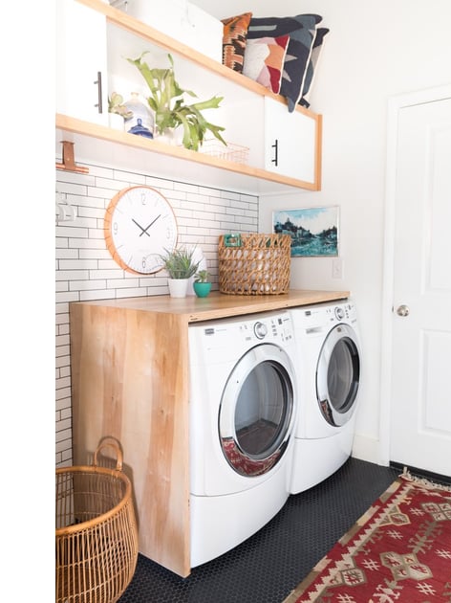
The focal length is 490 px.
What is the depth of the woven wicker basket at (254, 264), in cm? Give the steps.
Opposite edges: (217, 264), (290, 264)
Real size ≈ 35.2 cm
Apparent size = 290 - 217 = 73 px
Depth = focal length · real size / apparent size = 490 · 35.2 / 73 = 236.3 cm
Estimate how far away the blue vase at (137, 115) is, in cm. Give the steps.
Opposite edges: (138, 92), (138, 135)
Real size ≈ 16.2 cm
Apparent size = 135 - 92 = 43 px
Depth = focal length · real size / apparent size = 490 · 16.2 / 43 = 184.6 cm
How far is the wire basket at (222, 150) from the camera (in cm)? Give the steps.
Opposite edges: (201, 146), (249, 157)
Real size ≈ 23.5 cm
Apparent size = √((249 - 201)² + (157 - 146)²) = 49 px
Depth = focal length · real size / apparent size = 490 · 23.5 / 49 = 235.0 cm
